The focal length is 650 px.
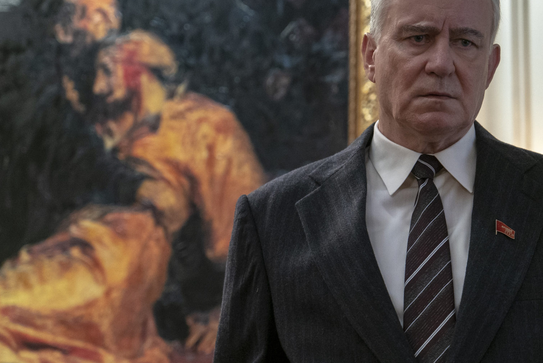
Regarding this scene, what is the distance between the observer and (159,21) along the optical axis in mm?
5050

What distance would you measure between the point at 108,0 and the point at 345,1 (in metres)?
1.87

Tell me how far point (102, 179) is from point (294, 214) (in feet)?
10.5

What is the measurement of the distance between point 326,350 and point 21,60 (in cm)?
395

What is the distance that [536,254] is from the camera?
65.7 inches

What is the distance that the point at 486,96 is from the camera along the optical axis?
5026 mm

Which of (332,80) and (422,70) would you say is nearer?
(422,70)

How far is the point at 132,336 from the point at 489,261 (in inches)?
141

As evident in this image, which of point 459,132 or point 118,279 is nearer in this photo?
point 459,132

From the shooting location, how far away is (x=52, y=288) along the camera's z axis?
4658mm

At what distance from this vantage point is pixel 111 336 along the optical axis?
4.71 meters

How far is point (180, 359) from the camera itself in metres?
4.78

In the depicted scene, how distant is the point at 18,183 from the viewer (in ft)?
15.5

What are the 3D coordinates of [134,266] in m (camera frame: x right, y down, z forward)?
(-1.00, 0.62, 4.80)

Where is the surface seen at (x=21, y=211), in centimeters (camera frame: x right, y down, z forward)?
(-179, 21, 471)

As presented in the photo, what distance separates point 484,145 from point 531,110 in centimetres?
302

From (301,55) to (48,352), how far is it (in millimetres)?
2917

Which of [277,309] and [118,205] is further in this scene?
[118,205]

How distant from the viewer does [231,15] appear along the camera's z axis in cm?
516

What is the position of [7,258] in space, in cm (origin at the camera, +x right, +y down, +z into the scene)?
(-186, 54, 464)

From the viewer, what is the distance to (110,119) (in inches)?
193
